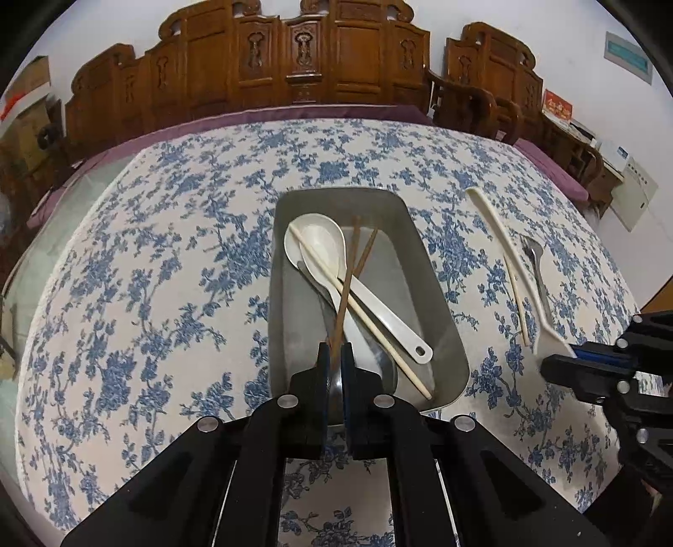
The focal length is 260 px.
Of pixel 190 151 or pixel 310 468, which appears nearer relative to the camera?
pixel 310 468

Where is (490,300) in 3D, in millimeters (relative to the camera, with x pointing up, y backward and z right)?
(-15, -238, 163)

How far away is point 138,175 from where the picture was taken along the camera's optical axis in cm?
37.9

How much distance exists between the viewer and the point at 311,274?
231 millimetres

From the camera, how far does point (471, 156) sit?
0.457 meters

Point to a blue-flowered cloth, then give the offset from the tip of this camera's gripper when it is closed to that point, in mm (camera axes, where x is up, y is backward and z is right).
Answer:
(168,274), offset (48, -110, -182)

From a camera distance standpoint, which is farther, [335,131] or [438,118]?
[438,118]

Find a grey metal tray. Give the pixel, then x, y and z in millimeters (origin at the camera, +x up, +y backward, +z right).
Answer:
(442, 320), at (-26, -184, 81)

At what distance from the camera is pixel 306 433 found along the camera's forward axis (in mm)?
70

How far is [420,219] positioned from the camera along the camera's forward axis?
30.5 cm

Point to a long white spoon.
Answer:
(509, 253)

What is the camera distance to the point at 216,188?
13.16 inches

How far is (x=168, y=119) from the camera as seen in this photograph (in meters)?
0.878

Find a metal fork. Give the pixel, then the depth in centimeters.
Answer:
[536, 265], 27.5 centimeters

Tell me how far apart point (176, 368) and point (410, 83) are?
1.361m

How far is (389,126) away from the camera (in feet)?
1.682

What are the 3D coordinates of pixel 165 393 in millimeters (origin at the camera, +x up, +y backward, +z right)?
(-89, -169, -143)

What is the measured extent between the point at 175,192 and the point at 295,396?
1.284 feet

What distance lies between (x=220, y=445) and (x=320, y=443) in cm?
3.0

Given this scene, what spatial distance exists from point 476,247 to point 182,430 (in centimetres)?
35.9

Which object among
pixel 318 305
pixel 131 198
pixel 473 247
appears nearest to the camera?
pixel 318 305

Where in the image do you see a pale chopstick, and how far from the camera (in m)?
(369,322), 0.201 m
